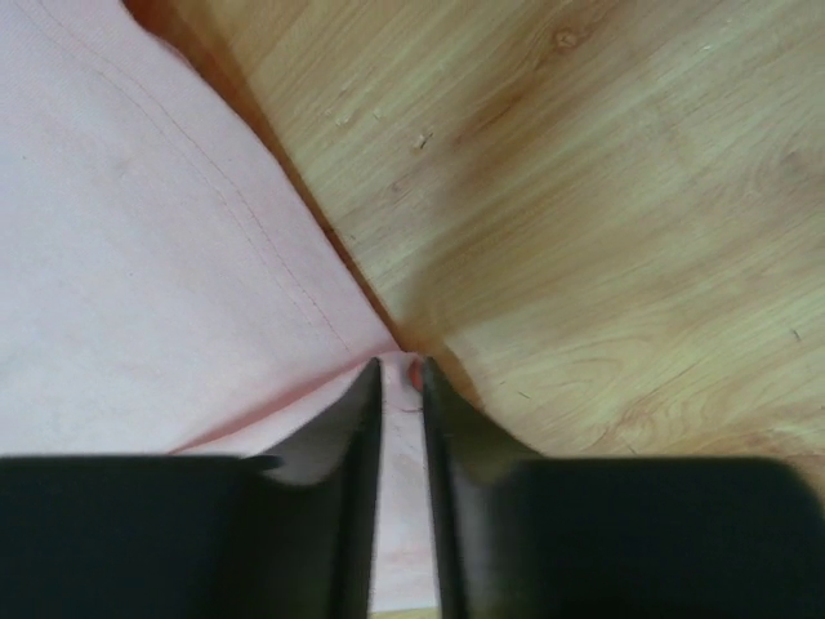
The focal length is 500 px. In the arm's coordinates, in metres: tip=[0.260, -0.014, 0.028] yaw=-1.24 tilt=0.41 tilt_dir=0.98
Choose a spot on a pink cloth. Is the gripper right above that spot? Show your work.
Pink cloth: pixel (184, 315)
Going straight down, the gripper lands at: (416, 346)
Error right in the picture ≈ -0.086 m
Error up in the picture ≈ 0.000 m
Picture right, in the arm's axes = (cos(yaw), sin(yaw)) = (cos(-1.24), sin(-1.24)) = (0.325, -0.946)
Picture up, in the arm's axes = (-sin(yaw), cos(yaw)) = (0.946, 0.325)
Move = error right * picture right + error up * picture up = -0.086 * (0.325, -0.946) + 0.000 * (0.946, 0.325) = (-0.028, 0.081) m
New position = tip + move = (0.260, -0.014) + (-0.028, 0.081) = (0.232, 0.067) m
Distance to move = sqrt((-0.028)^2 + 0.081^2) = 0.086 m
Lined up (within 0.02 m)? 0.086 >= 0.02, so no
